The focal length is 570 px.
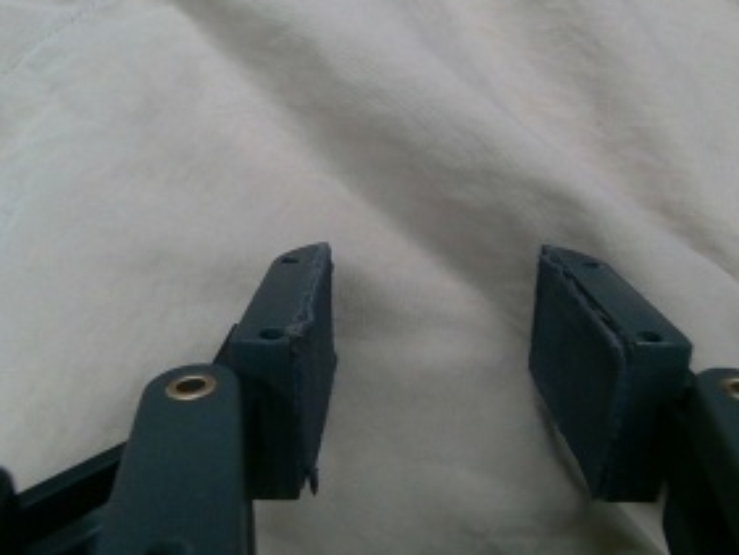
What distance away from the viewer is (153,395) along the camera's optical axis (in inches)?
2.77

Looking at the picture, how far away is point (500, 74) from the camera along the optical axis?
6.36 inches

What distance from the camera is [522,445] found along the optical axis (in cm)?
11.3

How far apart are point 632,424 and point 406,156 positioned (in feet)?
0.308

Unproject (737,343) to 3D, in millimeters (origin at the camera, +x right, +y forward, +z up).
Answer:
(75, 113, -13)

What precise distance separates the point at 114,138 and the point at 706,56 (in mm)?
173

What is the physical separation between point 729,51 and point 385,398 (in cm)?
14.2

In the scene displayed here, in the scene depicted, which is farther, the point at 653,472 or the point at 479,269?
the point at 479,269

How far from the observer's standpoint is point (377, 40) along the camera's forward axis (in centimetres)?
16.2

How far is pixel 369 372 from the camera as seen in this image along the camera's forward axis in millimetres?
127

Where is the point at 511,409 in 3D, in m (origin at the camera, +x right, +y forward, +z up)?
(0.030, 0.119, -0.028)

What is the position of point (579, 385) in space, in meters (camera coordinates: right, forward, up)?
(0.032, 0.087, -0.017)

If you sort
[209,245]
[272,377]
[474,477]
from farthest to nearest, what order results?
[209,245]
[474,477]
[272,377]

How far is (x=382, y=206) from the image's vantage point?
0.153m

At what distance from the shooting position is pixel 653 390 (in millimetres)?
73

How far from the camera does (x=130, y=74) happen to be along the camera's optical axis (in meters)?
0.177

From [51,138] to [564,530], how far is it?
17.1 cm

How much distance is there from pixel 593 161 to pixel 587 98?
0.072 ft

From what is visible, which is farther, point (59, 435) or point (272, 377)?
point (59, 435)

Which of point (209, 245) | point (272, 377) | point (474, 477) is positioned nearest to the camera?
point (272, 377)

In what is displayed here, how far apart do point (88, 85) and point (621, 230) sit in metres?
0.159

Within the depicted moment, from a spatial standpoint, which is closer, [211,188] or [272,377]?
[272,377]

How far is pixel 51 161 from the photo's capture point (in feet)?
0.549
